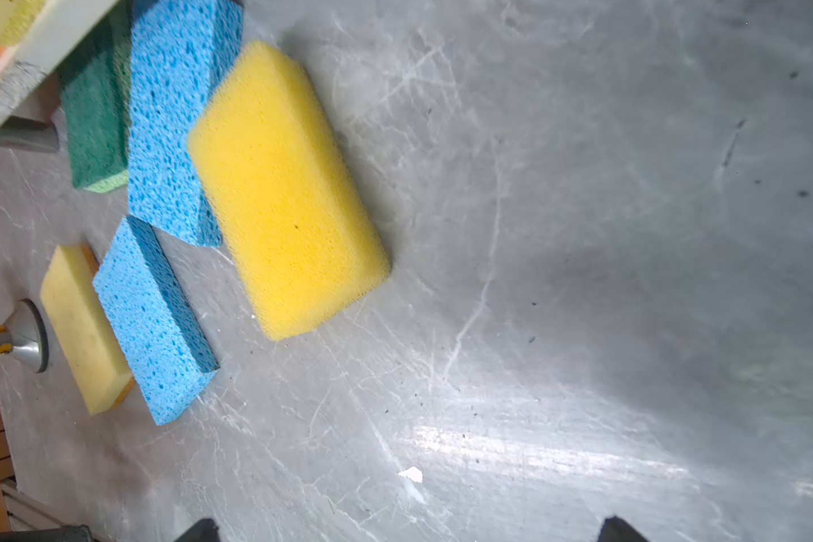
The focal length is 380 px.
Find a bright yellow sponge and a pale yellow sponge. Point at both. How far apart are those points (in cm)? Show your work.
Bright yellow sponge: at (302, 238), depth: about 16.7 cm
Pale yellow sponge: at (71, 303), depth: about 30.4 cm
Offset in the image plane: about 22.3 cm
Depth offset = 30.4 - 16.7 = 13.7 cm
Distance = sqrt(offset in the image plane^2 + depth offset^2) = sqrt(22.3^2 + 13.7^2) = 26.2 cm
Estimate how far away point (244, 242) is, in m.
0.186
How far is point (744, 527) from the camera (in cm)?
12.7
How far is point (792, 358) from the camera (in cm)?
11.5
